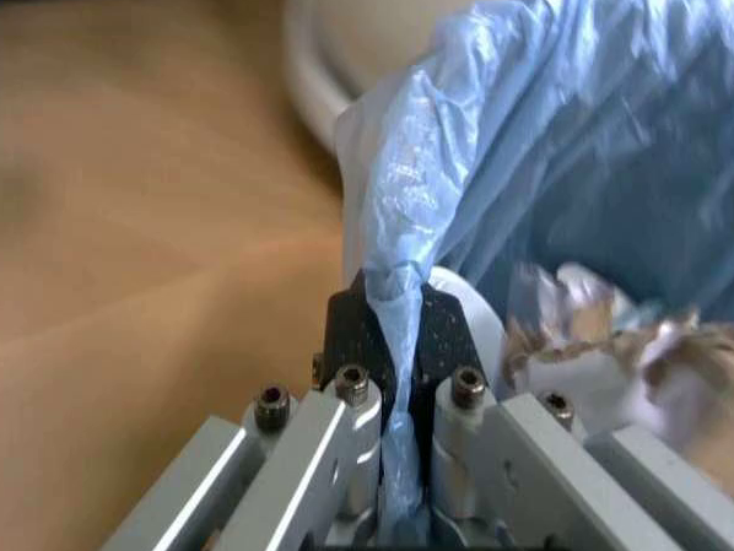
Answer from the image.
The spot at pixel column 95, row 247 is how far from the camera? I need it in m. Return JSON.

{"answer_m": 0.439}

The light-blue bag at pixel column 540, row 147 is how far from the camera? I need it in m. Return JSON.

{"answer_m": 0.182}

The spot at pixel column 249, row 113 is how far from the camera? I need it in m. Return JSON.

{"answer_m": 0.575}

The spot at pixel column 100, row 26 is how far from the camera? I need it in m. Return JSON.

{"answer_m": 0.600}

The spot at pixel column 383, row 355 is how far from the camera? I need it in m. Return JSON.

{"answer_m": 0.106}

